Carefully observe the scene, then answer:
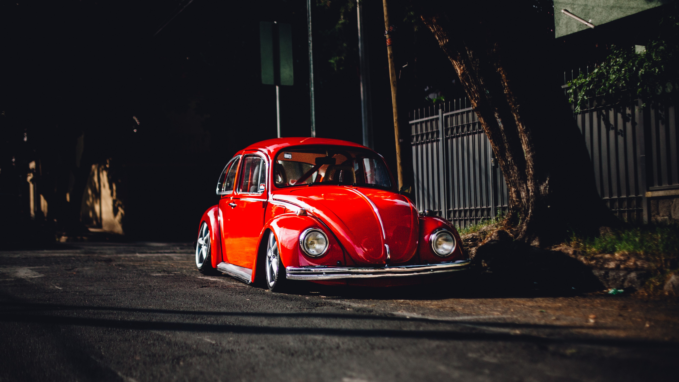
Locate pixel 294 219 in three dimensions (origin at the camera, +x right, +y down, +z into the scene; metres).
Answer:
(-0.47, 0.30, 6.29)

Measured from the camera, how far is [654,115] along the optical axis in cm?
759

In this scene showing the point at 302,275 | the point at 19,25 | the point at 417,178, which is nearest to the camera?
the point at 302,275

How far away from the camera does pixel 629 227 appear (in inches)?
275

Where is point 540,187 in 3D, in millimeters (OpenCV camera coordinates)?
(2445, -44, 7266)

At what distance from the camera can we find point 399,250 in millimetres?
6023

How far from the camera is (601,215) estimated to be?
716cm

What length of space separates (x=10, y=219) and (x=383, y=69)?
12551 millimetres

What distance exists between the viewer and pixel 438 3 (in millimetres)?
7625

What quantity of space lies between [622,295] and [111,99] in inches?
650

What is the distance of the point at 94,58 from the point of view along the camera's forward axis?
17.7 metres

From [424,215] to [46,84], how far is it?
14.6 m

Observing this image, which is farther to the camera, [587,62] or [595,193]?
[587,62]

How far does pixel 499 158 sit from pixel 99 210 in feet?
69.5

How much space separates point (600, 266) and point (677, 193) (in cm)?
188

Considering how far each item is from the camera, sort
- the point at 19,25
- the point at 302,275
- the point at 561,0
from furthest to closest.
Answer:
the point at 19,25 > the point at 561,0 > the point at 302,275

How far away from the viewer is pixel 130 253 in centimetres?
1287

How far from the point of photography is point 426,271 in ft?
19.2

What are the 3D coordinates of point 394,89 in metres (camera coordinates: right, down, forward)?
(0.90, -1.64, 9.67)

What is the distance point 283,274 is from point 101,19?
1444 centimetres

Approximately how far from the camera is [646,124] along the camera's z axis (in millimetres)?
7723

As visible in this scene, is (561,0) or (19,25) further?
(19,25)

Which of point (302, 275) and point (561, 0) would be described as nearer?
point (302, 275)
